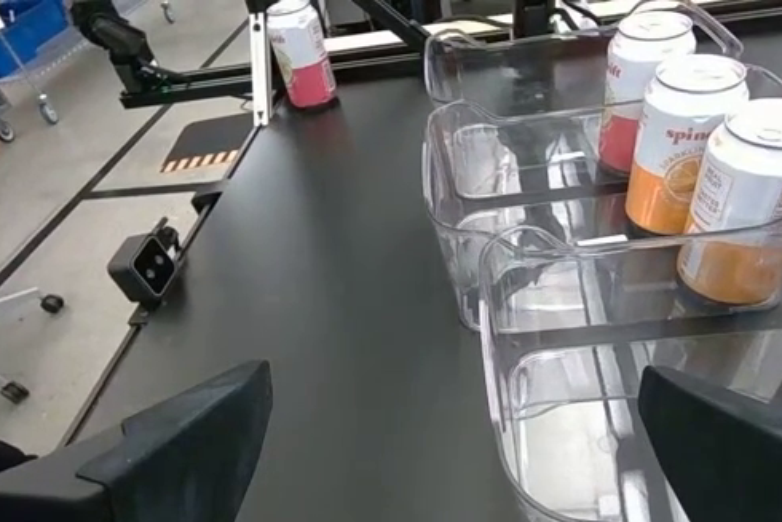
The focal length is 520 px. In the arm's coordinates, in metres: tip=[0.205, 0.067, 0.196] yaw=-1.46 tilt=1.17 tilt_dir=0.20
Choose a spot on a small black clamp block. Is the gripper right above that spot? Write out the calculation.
Small black clamp block: at (142, 264)
Where the gripper would land: below the picture
Offset right in the picture ≈ -0.279 m
Offset up in the picture ≈ 0.269 m
Picture right, in the arm's axes = (cos(yaw), sin(yaw)) = (cos(-1.46), sin(-1.46)) = (0.111, -0.994)
Picture up, in the arm's axes = (-sin(yaw), cos(yaw)) = (0.994, 0.111)
Move = offset right × picture right + offset up × picture up = -0.279 × (0.111, -0.994) + 0.269 × (0.994, 0.111) = (0.236, 0.307) m
Target = tip + move = (0.205, 0.067) + (0.236, 0.307) = (0.441, 0.374) m
Distance to move = √(0.236² + 0.307²) = 0.387 m
Lined up (within 0.02 m)? 0.387 ≥ 0.02, so no
